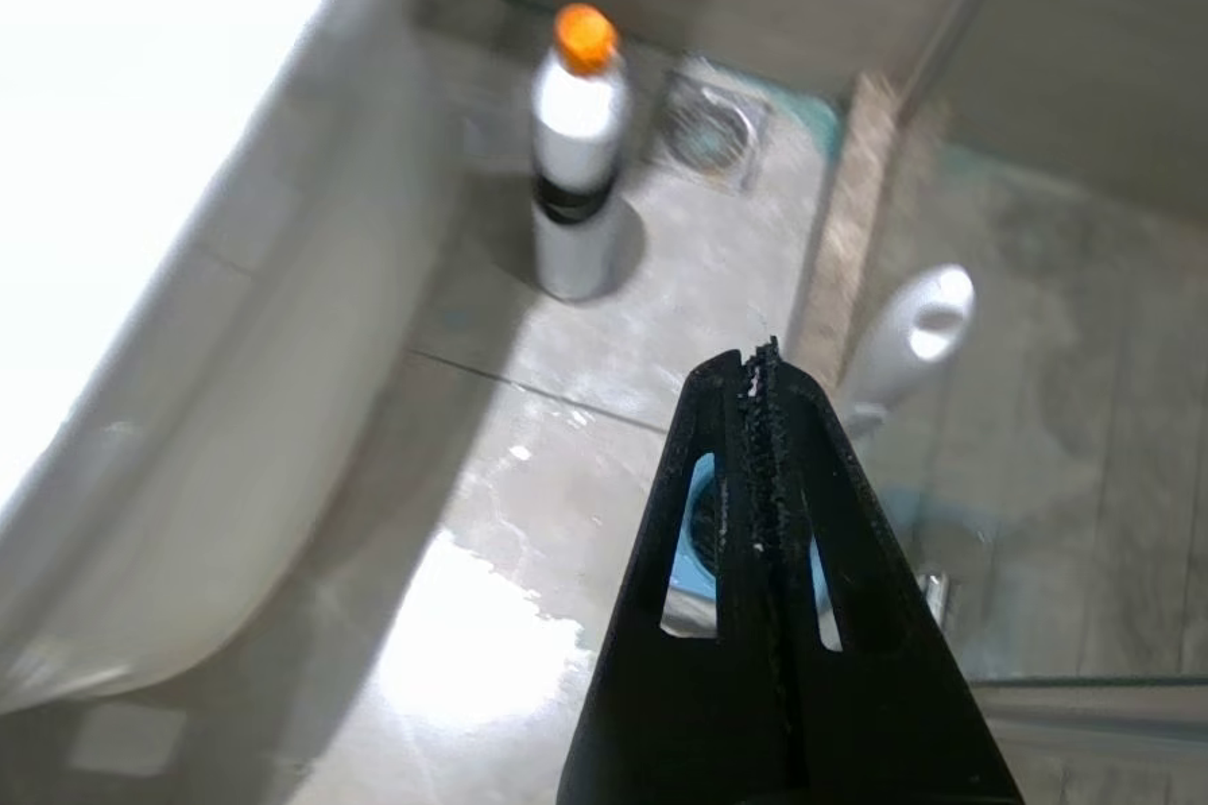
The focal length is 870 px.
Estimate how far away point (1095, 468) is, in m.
0.729
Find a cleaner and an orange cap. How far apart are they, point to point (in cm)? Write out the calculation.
Cleaner: at (580, 97), depth ≈ 51.2 cm
Orange cap: at (585, 37), depth ≈ 48.4 cm
Gap in the image plane ≈ 2.4 cm
Depth gap = 51.2 − 48.4 = 2.8 cm
Straight-line distance = √(gap in the image plane² + depth gap²) = √(2.4² + 2.8²) = 3.7 cm
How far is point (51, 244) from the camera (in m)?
0.274
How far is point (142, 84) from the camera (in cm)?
29.3
